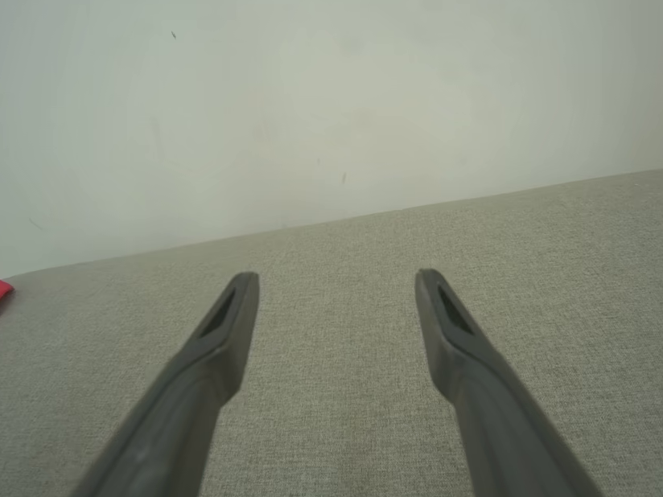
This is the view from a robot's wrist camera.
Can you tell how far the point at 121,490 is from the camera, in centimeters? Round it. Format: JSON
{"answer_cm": 6}

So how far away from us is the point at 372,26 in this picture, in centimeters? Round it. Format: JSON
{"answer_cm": 49}

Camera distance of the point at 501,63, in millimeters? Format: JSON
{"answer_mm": 487}

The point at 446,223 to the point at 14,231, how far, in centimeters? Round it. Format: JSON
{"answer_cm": 75}

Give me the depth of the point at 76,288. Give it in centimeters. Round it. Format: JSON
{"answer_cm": 45}

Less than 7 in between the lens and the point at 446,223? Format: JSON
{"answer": false}

